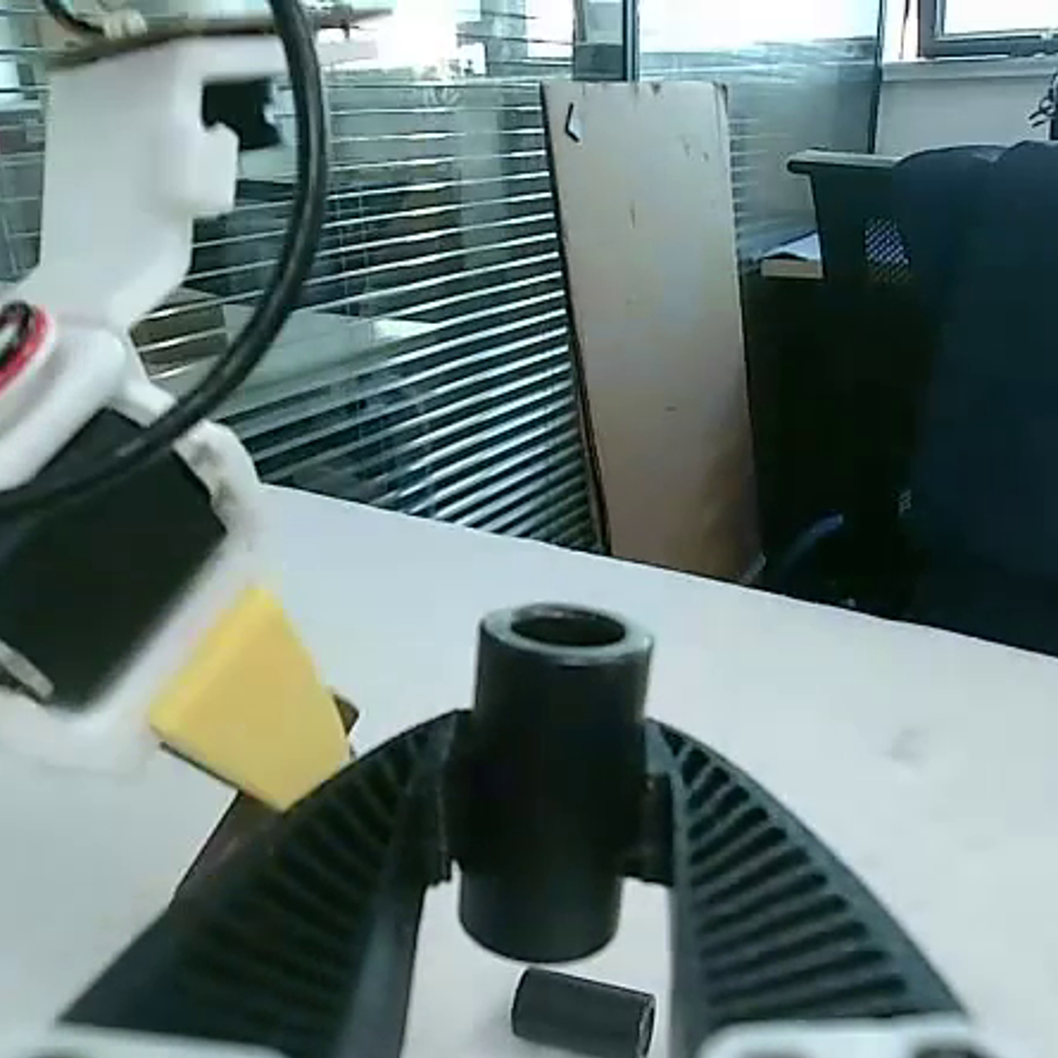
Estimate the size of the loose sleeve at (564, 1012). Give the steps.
Physical size ≈ 3.5 cm
Edges: (515, 1000), (653, 1034)
Size in pixels = √((653 − 515)² + (1034 − 1000)²) = 142 px
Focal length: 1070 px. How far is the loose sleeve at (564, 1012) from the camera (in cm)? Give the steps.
Depth = focal length × physical size ÷ size in pixels = 1070 × 3.5 ÷ 142 = 26.4 cm
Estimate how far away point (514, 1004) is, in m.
0.270
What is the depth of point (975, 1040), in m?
0.078
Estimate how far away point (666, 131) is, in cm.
169.7
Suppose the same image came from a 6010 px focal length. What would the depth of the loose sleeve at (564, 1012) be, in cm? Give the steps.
Depth = focal length × physical size ÷ size in pixels = 6010 × 3.5 ÷ 142 = 148.1 cm
